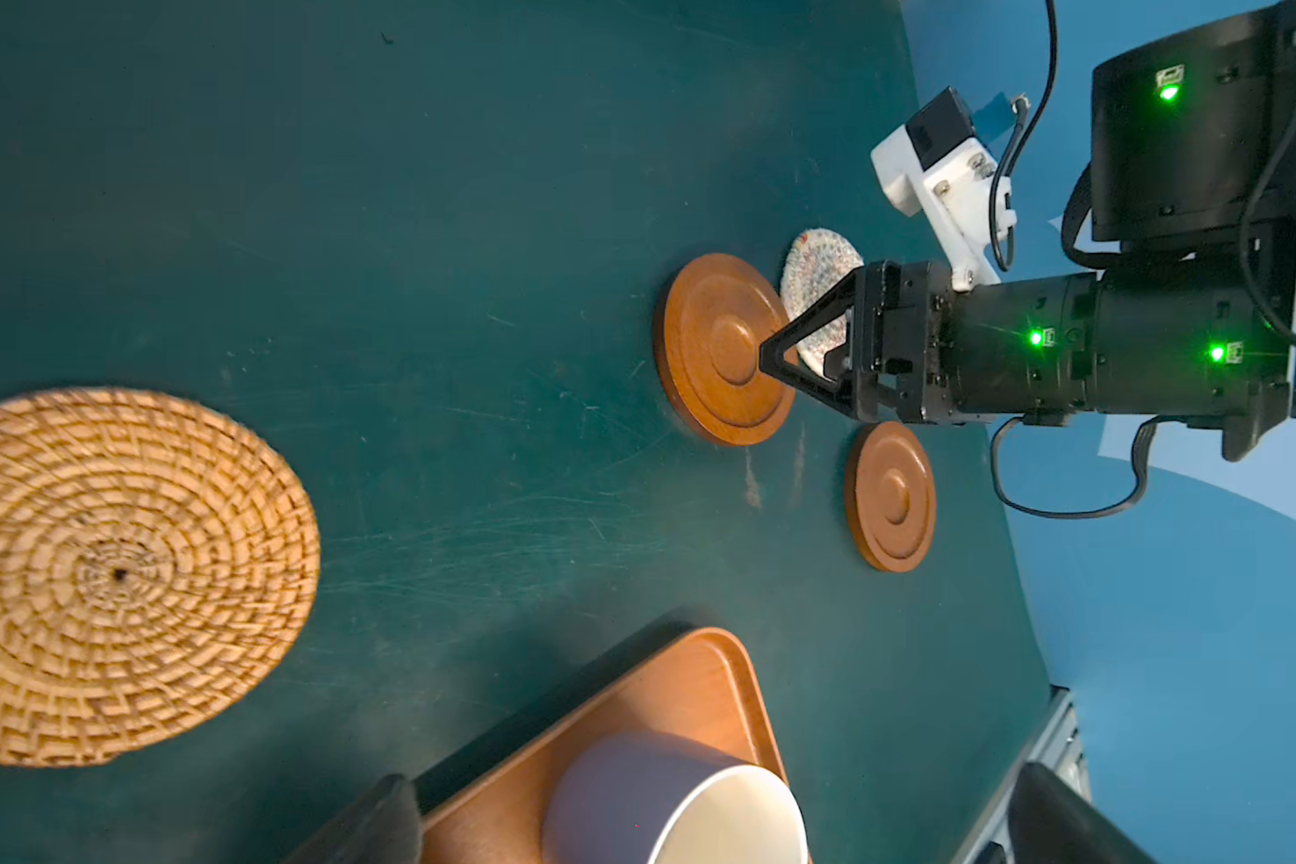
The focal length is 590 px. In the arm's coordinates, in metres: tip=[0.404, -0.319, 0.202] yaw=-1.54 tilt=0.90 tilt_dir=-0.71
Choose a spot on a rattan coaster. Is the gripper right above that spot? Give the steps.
Rattan coaster: at (100, 537)
Going straight down, the gripper lands at: (399, 648)
Offset right in the picture ≈ -0.088 m
Offset up in the picture ≈ 0.040 m
Picture right, in the arm's axes = (cos(yaw), sin(yaw)) = (cos(-1.54), sin(-1.54)) = (0.031, -1.000)
Picture up, in the arm's axes = (-sin(yaw), cos(yaw)) = (1.000, 0.031)
Move = offset right · picture right + offset up · picture up = -0.088 · (0.031, -1.000) + 0.040 · (1.000, 0.031) = (0.037, 0.089) m
Target = tip + move = (0.404, -0.319) + (0.037, 0.089) = (0.441, -0.230) m
Distance to move = √(0.037² + 0.089²) = 0.096 m
Lined up (within 0.02 m)? 0.096 ≥ 0.02, so no
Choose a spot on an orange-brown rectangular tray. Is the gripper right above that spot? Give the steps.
Orange-brown rectangular tray: at (691, 694)
Going straight down, the gripper lands at: (399, 648)
Offset right in the picture ≈ 0.146 m
Offset up in the picture ≈ -0.039 m
Picture right, in the arm's axes = (cos(yaw), sin(yaw)) = (cos(-1.54), sin(-1.54)) = (0.031, -1.000)
Picture up, in the arm's axes = (-sin(yaw), cos(yaw)) = (1.000, 0.031)
Move = offset right · picture right + offset up · picture up = 0.146 · (0.031, -1.000) + (-0.039) · (1.000, 0.031) = (-0.034, -0.147) m
Target = tip + move = (0.404, -0.319) + (-0.034, -0.147) = (0.370, -0.466) m
Distance to move = √((-0.034)² + (-0.147)²) = 0.151 m
Lined up (within 0.02 m)? 0.151 ≥ 0.02, so no
